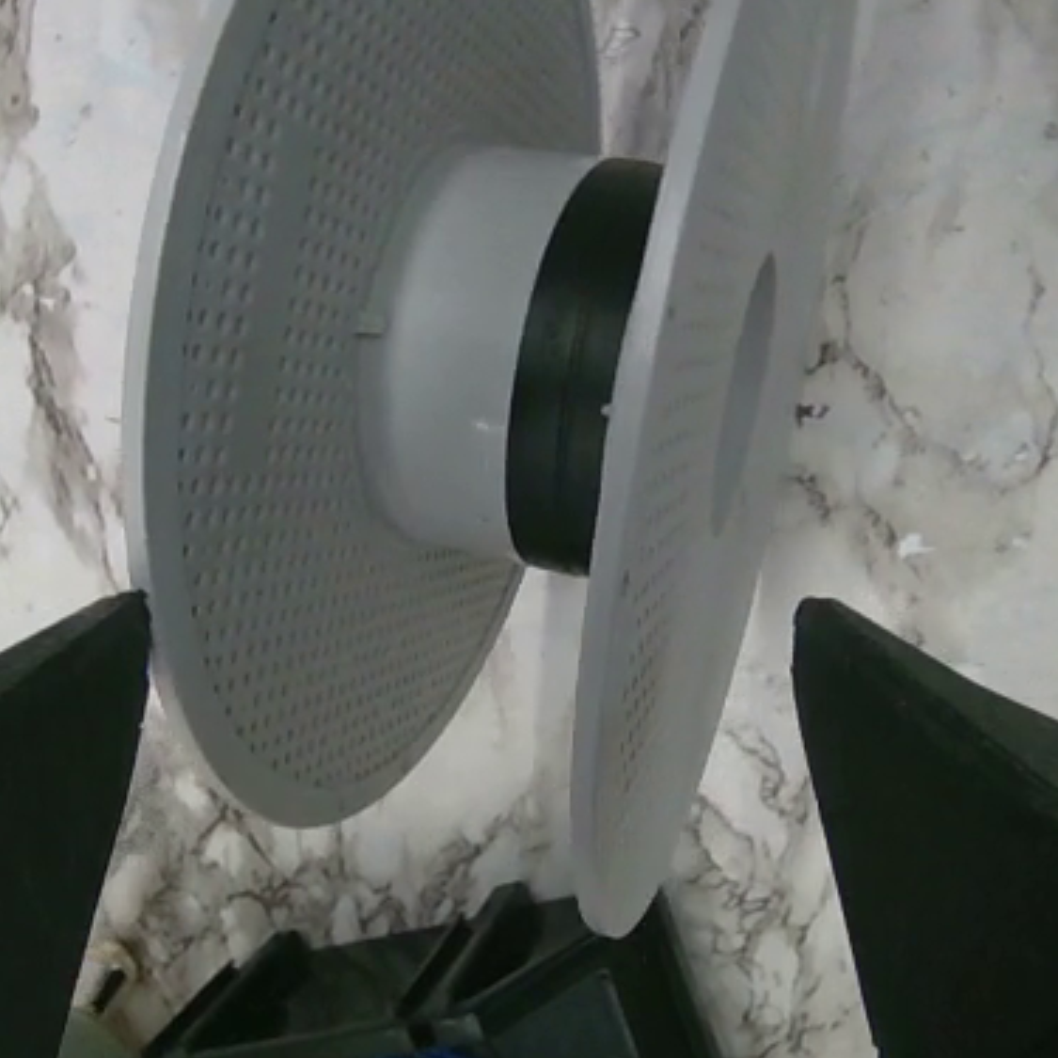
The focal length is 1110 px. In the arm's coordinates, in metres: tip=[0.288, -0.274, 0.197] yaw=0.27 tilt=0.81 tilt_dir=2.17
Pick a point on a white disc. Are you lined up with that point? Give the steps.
White disc: pixel (402, 18)
Spot straight below the gripper: (567, 561)
Offset right in the picture ≈ -0.023 m
Offset up in the picture ≈ 0.089 m
Picture right, in the arm's axes = (cos(yaw), sin(yaw)) = (cos(0.27), sin(0.27)) = (0.964, 0.267)
Picture up, in the arm's axes = (-sin(yaw), cos(yaw)) = (-0.267, 0.964)
Move = offset right × picture right + offset up × picture up = -0.023 × (0.964, 0.267) + 0.089 × (-0.267, 0.964) = (-0.046, 0.080) m
Target = tip + move = (0.288, -0.274) + (-0.046, 0.080) = (0.242, -0.194) m
Length of the move = √((-0.046)² + 0.080²) = 0.092 m
Lined up (within 0.02 m)? 0.092 ≥ 0.02, so no
